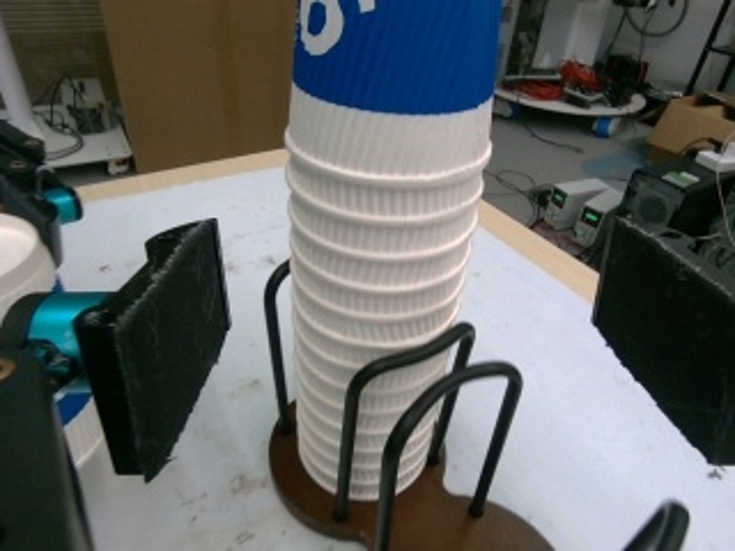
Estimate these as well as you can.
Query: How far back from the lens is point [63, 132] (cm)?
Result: around 192.8 cm
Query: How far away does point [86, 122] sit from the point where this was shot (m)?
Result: around 1.939 m
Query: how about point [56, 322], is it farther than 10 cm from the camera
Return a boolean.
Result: false
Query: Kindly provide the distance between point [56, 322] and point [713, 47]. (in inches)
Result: around 135.2 in
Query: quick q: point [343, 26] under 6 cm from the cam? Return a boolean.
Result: false
